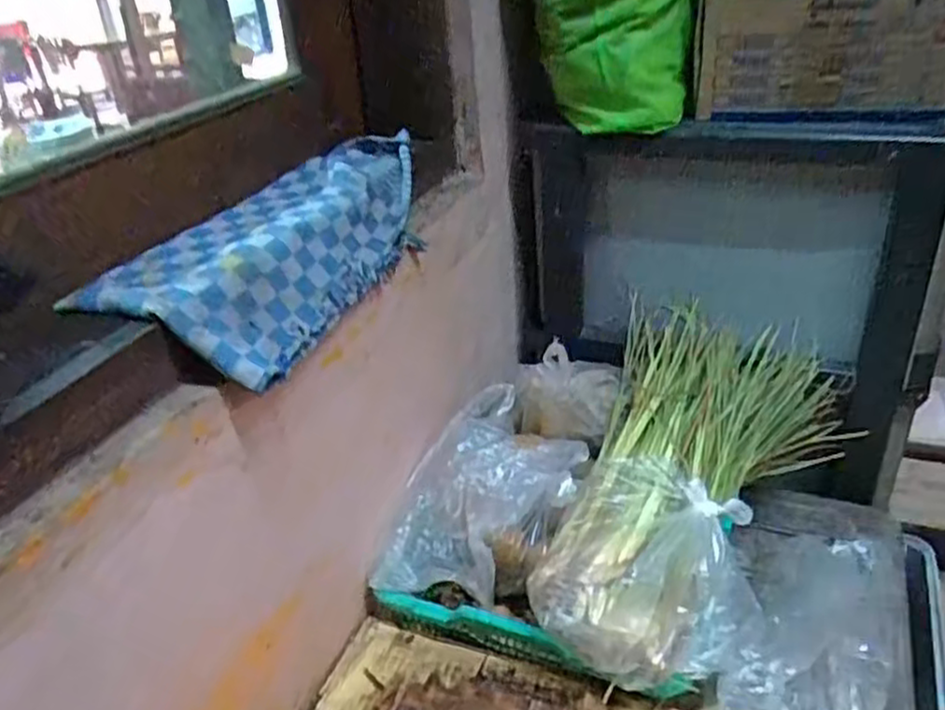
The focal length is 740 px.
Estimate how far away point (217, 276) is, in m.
0.573
